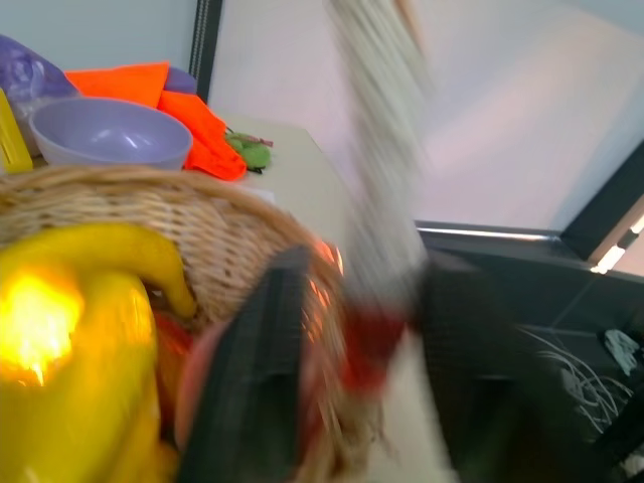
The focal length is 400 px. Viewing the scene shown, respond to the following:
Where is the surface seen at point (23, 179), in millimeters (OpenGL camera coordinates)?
(-142, 30, -190)

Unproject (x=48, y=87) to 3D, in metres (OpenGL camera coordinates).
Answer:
(-0.245, 0.142, -0.359)

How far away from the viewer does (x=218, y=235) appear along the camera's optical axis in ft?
0.737

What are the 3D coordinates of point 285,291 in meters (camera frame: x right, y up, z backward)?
(-0.006, -0.009, -0.075)

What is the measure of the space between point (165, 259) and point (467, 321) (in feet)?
0.521

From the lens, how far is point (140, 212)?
21.2 centimetres

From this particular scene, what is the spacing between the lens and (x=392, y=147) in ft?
0.237

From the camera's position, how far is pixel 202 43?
752mm

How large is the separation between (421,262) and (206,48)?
810 mm

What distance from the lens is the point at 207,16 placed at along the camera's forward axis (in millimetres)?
732

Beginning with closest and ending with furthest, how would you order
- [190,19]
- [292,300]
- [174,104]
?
1. [292,300]
2. [174,104]
3. [190,19]

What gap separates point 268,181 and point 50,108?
0.751 feet

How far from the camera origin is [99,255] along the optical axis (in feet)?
0.566

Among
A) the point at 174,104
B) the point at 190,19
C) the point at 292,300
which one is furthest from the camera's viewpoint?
the point at 190,19

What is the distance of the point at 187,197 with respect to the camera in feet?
0.713

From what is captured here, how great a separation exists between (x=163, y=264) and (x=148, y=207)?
0.039 m

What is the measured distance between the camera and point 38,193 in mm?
193

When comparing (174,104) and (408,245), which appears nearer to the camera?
(408,245)

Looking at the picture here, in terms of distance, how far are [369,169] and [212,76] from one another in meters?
0.810

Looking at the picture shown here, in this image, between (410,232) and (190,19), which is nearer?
(410,232)

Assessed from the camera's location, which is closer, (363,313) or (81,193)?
(363,313)

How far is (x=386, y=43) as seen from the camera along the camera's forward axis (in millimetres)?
67
